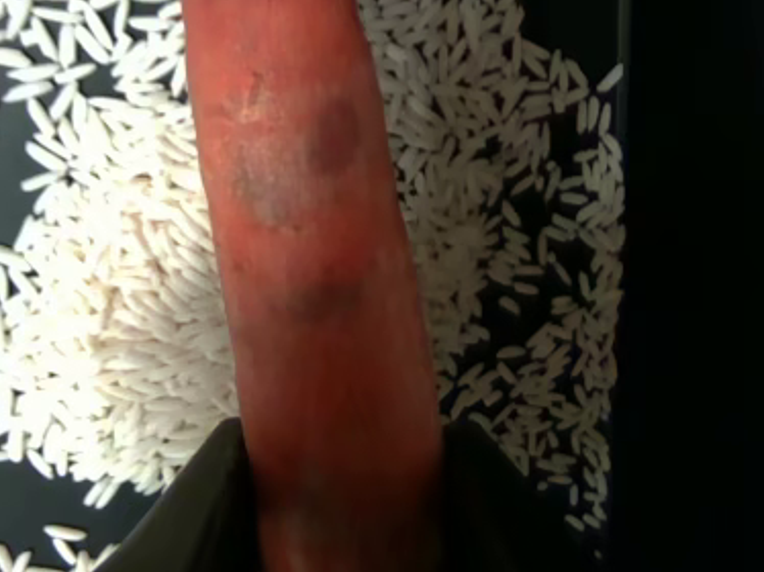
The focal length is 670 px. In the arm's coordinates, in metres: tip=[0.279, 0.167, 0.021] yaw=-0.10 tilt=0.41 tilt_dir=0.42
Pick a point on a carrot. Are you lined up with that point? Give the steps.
Carrot: pixel (313, 248)
Spot straight below the gripper: (350, 456)
Gap right in the picture: about -0.007 m
Gap up in the picture: about 0.034 m
Picture right, in the arm's axes = (cos(yaw), sin(yaw)) = (cos(-0.10), sin(-0.10)) = (0.995, -0.100)
Picture up, in the arm's axes = (-sin(yaw), cos(yaw)) = (0.100, 0.995)
Move = gap right * picture right + gap up * picture up = -0.007 * (0.995, -0.100) + 0.034 * (0.100, 0.995) = (-0.004, 0.035) m
New position = tip + move = (0.279, 0.167) + (-0.004, 0.035) = (0.275, 0.202) m
Length of the move = sqrt((-0.004)^2 + 0.035^2) = 0.035 m
Lined up (within 0.02 m)? 0.035 >= 0.02, so no
